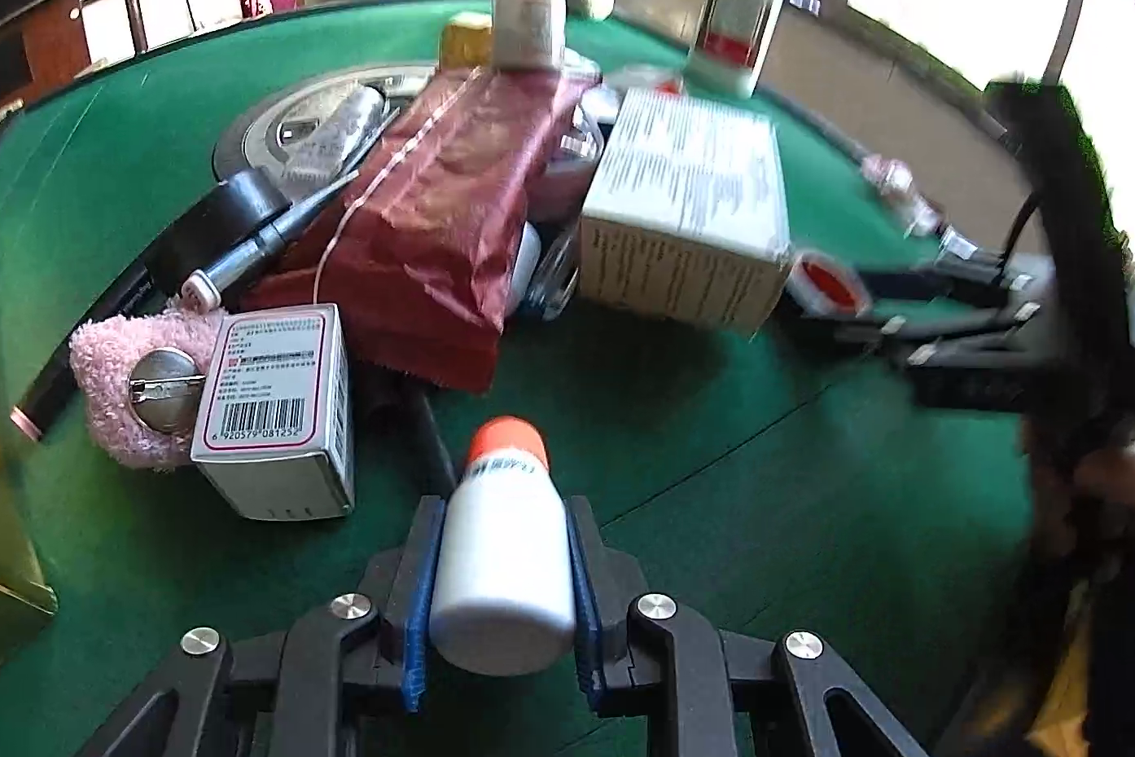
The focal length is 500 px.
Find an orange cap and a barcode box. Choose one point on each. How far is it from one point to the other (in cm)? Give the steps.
Orange cap: at (508, 438), depth ≈ 12.4 cm
Barcode box: at (277, 398), depth ≈ 10.6 cm
Offset across the image ≈ 5.4 cm
Depth offset = 12.4 - 10.6 = 1.8 cm
Straight-line distance = √(offset across the image² + depth offset²) = √(5.4² + 1.8²) = 5.7 cm
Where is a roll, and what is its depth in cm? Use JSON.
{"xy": [826, 280], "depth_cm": 19.8}
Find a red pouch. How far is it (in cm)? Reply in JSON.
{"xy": [448, 203], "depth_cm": 14.0}
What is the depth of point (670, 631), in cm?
6.9
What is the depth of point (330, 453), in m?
0.103
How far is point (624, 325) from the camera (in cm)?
17.7
